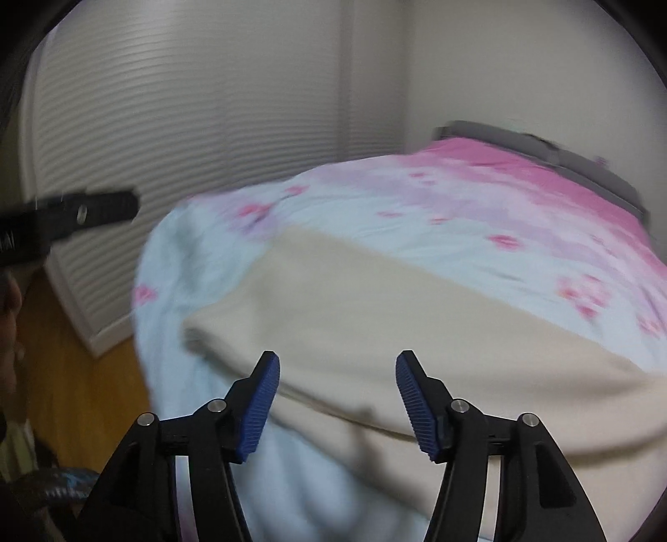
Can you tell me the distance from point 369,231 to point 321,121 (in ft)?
4.299

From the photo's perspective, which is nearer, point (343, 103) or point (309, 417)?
point (309, 417)

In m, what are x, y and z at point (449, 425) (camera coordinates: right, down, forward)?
(0.036, 0.045, 0.069)

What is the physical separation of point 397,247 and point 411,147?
7.414ft

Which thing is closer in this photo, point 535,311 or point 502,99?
point 535,311

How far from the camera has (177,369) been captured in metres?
0.226

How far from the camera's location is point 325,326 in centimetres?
22.4

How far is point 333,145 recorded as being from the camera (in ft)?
5.032

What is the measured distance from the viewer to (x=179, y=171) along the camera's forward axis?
2.829ft

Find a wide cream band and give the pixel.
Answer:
(375,300)

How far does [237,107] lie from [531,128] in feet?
7.007

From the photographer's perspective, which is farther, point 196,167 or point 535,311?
point 196,167

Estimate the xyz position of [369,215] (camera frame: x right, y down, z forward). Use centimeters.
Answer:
(6.5, -14.4, 50.3)

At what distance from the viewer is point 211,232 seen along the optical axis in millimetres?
404

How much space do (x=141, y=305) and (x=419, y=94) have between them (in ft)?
8.551

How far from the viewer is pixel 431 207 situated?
0.561 metres

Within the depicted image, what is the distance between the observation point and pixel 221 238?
15.44 inches

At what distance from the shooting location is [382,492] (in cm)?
11.2
